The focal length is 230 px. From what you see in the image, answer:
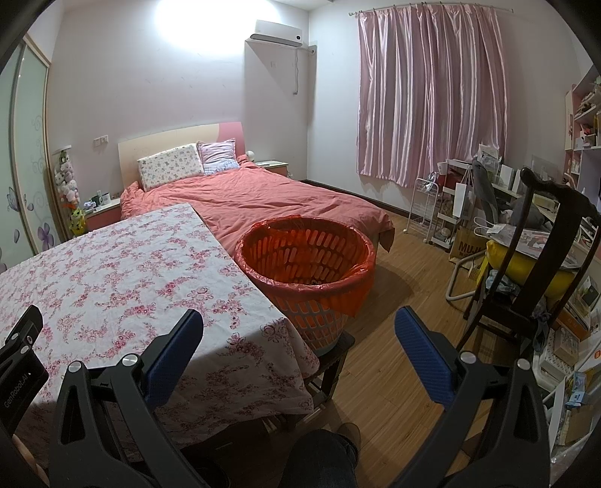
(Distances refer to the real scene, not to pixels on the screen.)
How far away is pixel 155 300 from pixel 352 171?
295.2 centimetres

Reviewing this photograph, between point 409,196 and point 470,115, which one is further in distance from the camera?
point 409,196

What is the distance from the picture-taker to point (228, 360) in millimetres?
239

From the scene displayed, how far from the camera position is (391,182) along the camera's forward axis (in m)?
2.52

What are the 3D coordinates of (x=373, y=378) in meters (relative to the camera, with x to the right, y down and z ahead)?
(0.326, 0.595, 0.879)

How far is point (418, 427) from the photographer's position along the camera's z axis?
0.63 m

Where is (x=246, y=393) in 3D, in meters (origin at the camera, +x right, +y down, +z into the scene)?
(-0.077, 0.210, 0.274)

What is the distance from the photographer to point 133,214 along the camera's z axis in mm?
1315

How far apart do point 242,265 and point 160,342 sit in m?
0.32

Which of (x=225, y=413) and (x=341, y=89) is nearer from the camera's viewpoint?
(x=225, y=413)

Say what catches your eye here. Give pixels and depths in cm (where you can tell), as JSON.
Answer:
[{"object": "chair", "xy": [552, 256]}, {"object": "dark stool", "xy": [334, 357], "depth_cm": 53.5}, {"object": "trash basket", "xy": [306, 270], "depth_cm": 62.1}]

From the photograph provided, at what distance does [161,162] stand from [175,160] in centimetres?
15.0

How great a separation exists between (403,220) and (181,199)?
221.4 centimetres

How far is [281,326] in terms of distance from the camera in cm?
27.6

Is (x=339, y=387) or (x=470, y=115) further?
(x=470, y=115)

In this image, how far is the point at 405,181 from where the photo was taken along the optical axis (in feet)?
7.42

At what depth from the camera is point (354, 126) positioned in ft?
8.60

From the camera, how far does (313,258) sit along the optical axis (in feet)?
1.98
